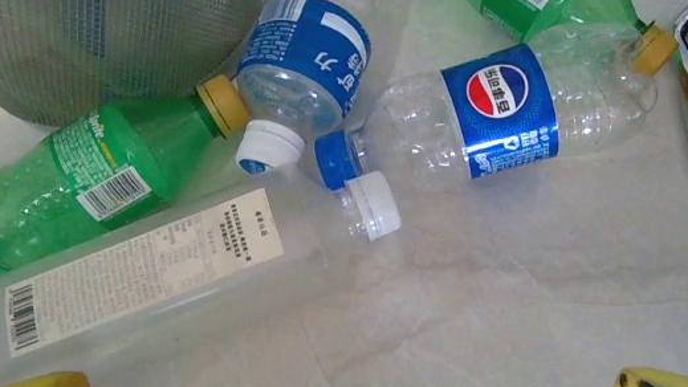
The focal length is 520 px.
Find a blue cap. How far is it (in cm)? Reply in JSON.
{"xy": [336, 154], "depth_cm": 25.8}
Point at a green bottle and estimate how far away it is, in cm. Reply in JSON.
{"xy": [105, 170], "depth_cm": 24.9}
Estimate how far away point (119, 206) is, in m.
0.258
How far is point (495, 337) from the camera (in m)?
0.248
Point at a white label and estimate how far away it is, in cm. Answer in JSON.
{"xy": [232, 236], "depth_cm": 22.3}
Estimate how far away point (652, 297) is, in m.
0.243
